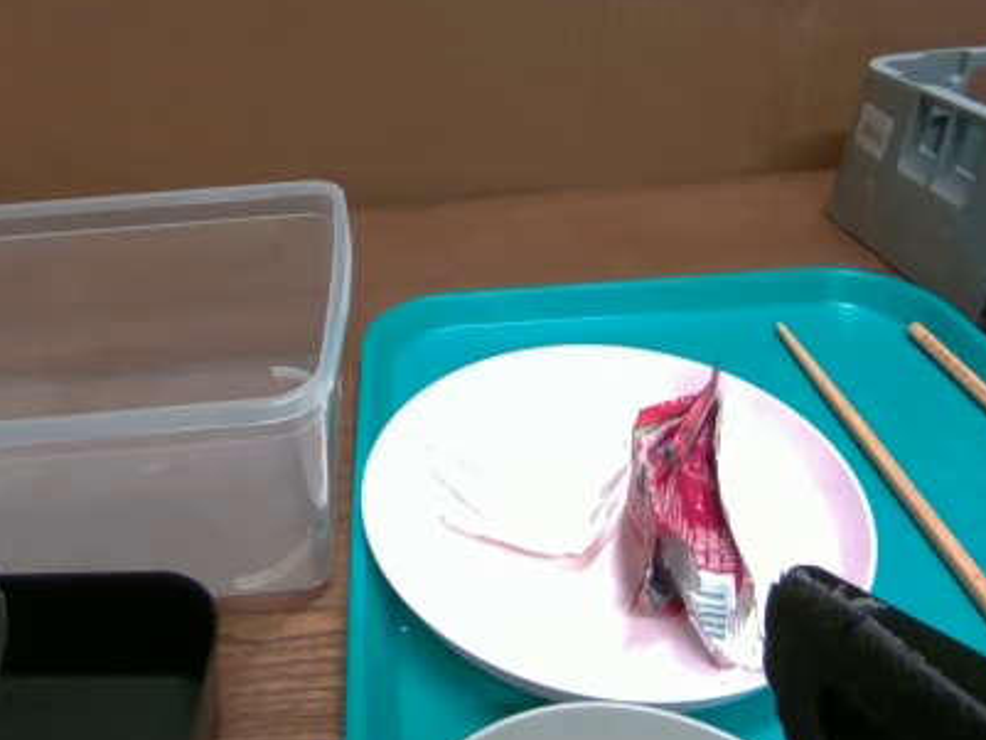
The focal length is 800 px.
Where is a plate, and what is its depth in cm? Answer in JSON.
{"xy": [534, 593], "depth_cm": 28.4}
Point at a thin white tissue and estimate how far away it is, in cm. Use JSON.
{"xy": [515, 495], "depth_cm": 32.5}
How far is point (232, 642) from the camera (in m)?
0.283
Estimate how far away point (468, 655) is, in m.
0.248
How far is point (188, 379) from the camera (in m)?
0.423
